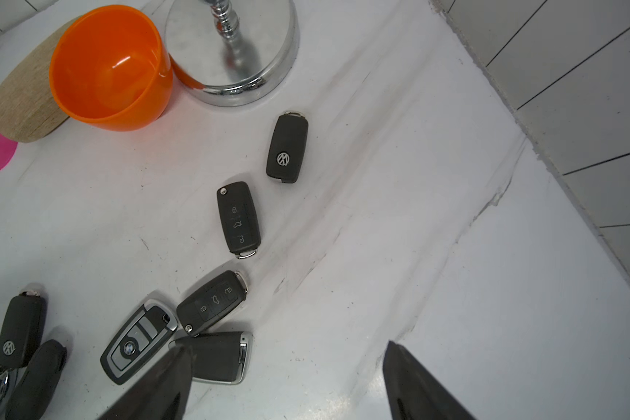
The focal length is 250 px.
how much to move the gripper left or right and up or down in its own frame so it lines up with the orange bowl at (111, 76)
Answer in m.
left 0.192m, then up 0.098m
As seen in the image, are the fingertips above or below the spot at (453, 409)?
above
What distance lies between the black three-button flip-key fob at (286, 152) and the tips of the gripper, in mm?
186mm
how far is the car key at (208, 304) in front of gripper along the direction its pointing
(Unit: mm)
106mm
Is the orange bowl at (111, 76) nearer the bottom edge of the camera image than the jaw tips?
no
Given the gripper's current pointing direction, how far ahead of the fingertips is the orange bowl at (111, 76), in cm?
23.6cm
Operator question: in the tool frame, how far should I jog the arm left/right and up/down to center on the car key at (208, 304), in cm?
left 7.4cm, then down 7.9cm
